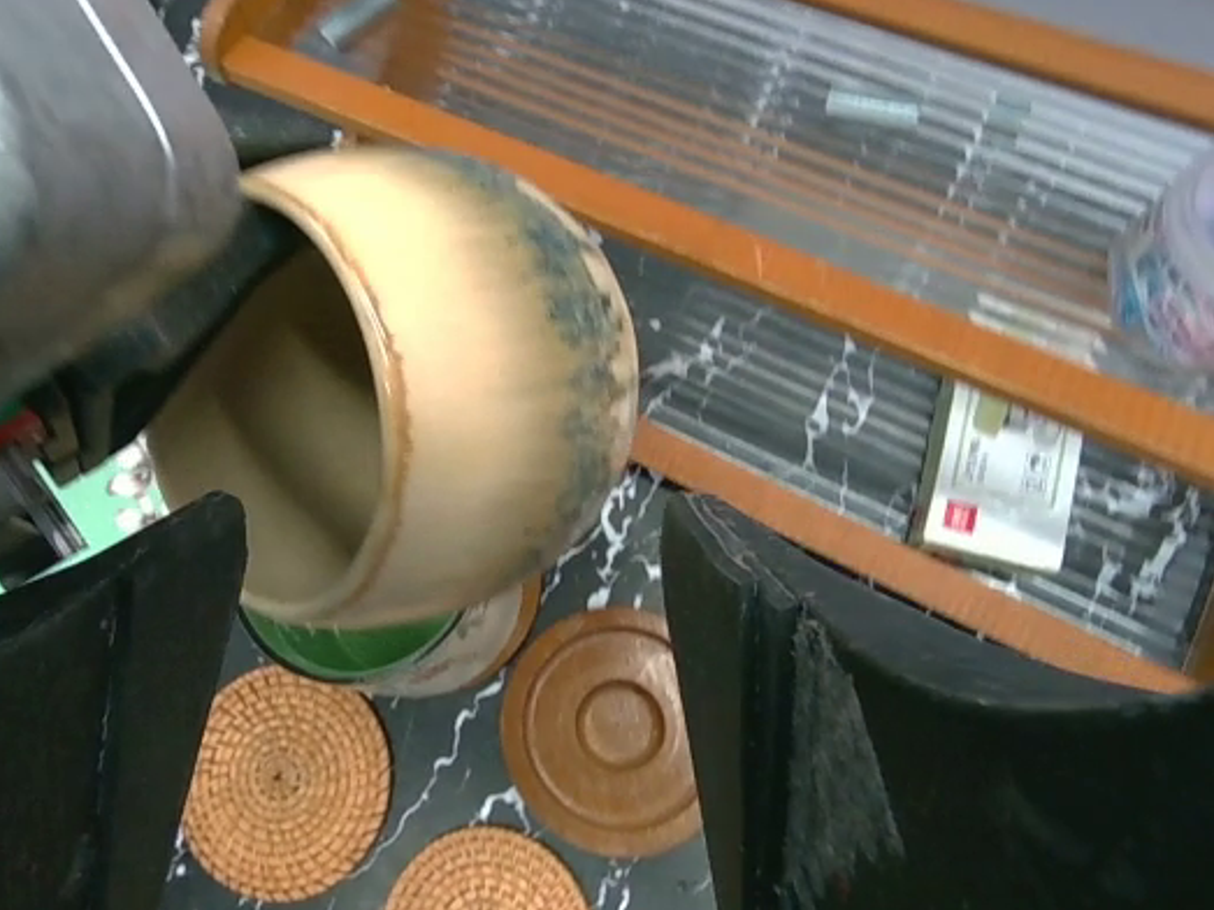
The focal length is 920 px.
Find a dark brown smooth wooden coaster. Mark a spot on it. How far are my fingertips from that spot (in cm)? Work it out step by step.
Where the fingertips would meet: at (451, 508), depth ≈ 14.9 cm
Dark brown smooth wooden coaster: at (595, 720), depth ≈ 42.2 cm
Ahead = object depth − fingertip depth = 42.2 − 14.9 = 27.3 cm
Right of the fingertips ≈ 5.2 cm
Down from the fingertips ≈ 12.9 cm
Distance = √(ahead² + right² + down²) = √(27.3² + 5.2² + 12.9²) = 30.6 cm
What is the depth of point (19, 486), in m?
0.110
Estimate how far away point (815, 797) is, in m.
0.082
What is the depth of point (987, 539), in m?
0.389
